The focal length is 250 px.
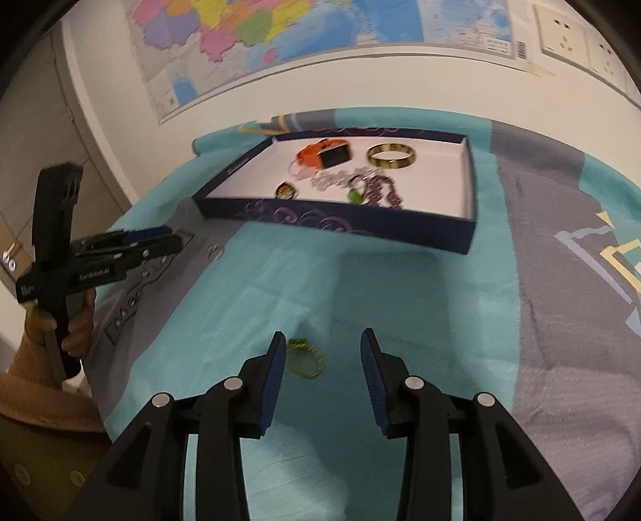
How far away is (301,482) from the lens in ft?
0.297

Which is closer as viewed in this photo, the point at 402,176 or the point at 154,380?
the point at 154,380

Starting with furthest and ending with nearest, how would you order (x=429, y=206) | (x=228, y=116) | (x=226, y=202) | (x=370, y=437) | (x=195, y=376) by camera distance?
1. (x=228, y=116)
2. (x=226, y=202)
3. (x=429, y=206)
4. (x=195, y=376)
5. (x=370, y=437)

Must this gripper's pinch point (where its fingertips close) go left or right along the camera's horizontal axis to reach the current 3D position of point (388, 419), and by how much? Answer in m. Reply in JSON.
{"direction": "right", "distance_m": 0.019}

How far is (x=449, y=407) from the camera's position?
0.065 meters

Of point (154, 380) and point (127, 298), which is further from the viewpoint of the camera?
point (127, 298)

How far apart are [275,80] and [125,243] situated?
1.286 feet

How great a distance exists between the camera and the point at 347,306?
0.508 ft

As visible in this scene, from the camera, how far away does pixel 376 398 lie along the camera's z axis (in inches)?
3.14

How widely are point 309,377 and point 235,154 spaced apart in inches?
18.37

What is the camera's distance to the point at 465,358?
11.4 cm

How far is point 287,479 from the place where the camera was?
0.093 metres

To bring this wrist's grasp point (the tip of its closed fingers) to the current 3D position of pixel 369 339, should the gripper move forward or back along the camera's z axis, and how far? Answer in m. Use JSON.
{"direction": "back", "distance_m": 0.026}

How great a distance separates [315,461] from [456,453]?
7.0 centimetres

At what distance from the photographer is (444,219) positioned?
144mm

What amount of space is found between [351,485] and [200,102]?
28.74 inches

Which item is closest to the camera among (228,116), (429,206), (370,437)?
(370,437)

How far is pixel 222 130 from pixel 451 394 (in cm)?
64.7

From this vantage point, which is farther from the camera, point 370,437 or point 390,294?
point 390,294

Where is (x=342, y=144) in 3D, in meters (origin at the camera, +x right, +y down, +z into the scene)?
(0.025, -0.161, 0.268)

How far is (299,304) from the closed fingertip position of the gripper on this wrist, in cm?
4.3

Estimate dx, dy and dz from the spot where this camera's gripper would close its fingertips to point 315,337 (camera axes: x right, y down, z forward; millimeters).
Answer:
(-5, 0, 17)

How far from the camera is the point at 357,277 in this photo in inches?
6.61

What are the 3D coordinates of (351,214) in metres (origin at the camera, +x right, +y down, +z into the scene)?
(0.022, -0.047, 0.180)

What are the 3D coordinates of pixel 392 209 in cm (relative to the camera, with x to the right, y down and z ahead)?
(4.8, -4.7, 16.0)

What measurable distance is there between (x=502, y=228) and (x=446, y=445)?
0.622 ft

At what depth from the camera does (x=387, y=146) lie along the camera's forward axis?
0.283 metres
